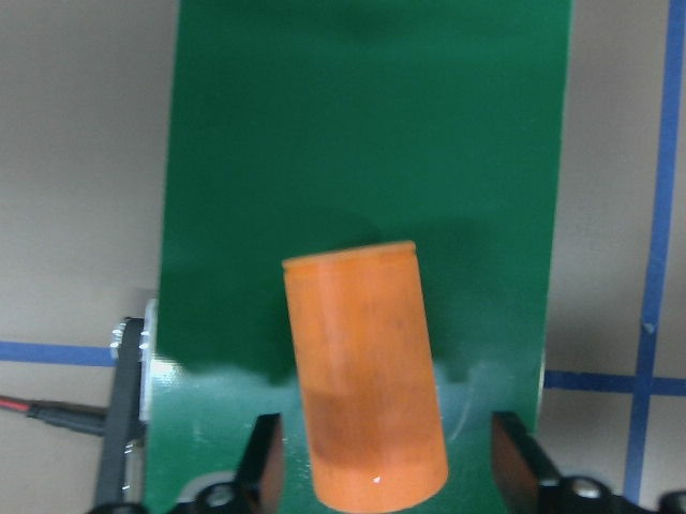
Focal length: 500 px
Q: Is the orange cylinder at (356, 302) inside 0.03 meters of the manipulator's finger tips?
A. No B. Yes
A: A. No
